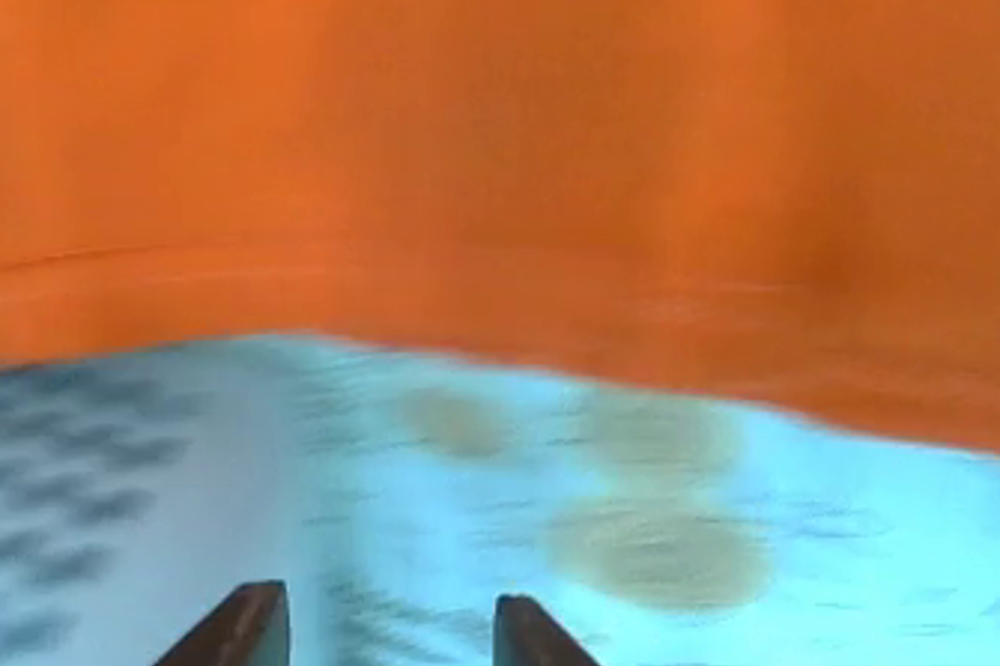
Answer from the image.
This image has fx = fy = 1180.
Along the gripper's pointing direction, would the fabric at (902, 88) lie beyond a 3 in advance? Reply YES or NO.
NO

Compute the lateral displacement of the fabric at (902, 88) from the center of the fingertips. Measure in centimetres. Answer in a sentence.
Measured sideways from the fingers, the position of the fabric at (902, 88) is 6.6 cm to the right.

